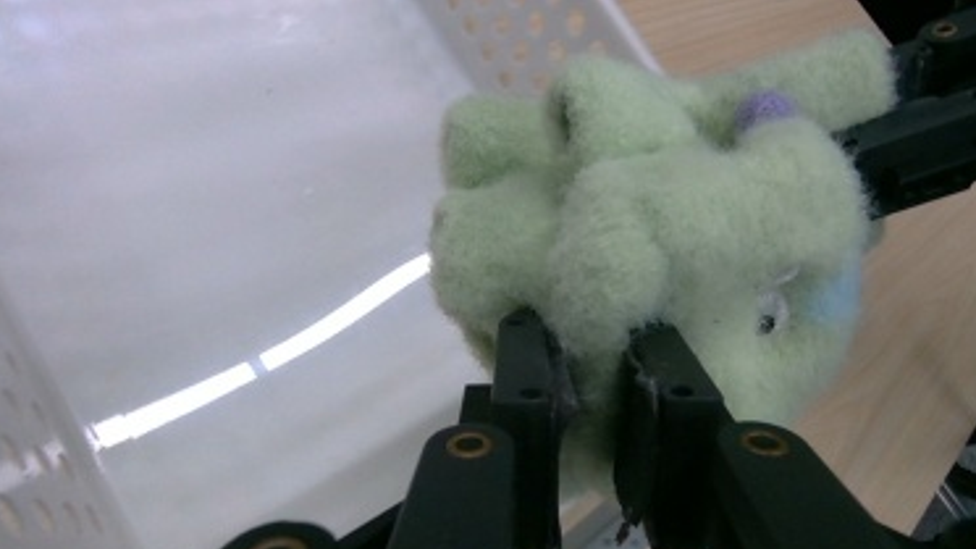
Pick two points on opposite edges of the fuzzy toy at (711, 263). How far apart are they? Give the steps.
Actual size: about 7.2 cm
Edges: (433, 288), (864, 250)
Size in the image = sqrt((864 - 433)^2 + (288 - 250)^2) = 433 px
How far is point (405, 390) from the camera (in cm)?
20.6
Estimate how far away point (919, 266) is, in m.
0.370
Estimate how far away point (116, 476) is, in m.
0.162
